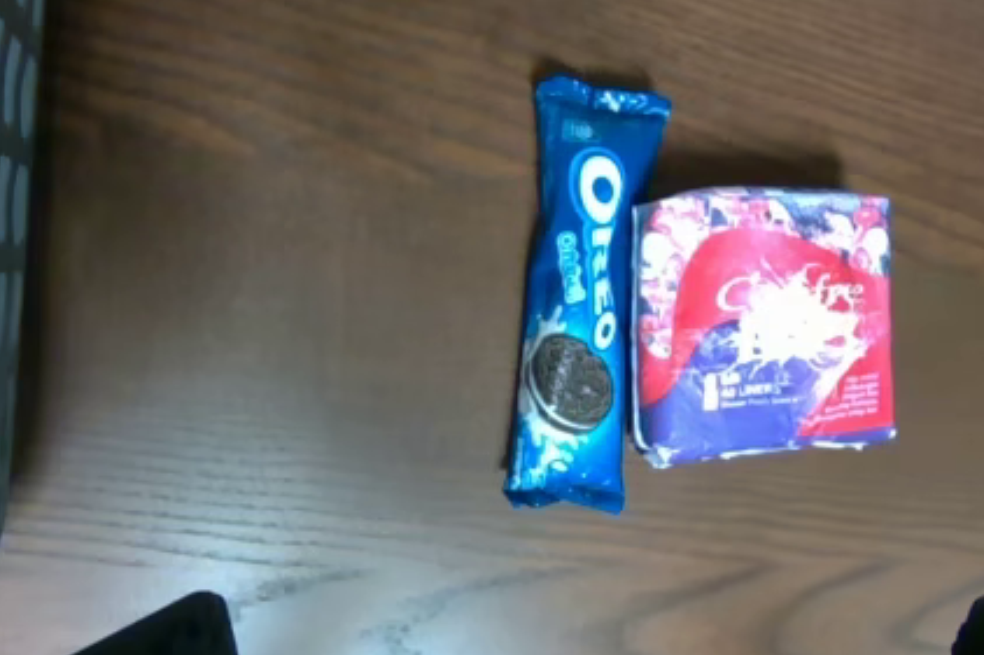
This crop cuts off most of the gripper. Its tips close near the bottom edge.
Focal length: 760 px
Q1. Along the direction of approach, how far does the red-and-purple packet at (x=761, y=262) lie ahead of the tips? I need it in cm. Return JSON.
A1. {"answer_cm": 25}

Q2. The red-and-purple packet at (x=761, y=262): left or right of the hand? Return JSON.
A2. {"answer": "right"}

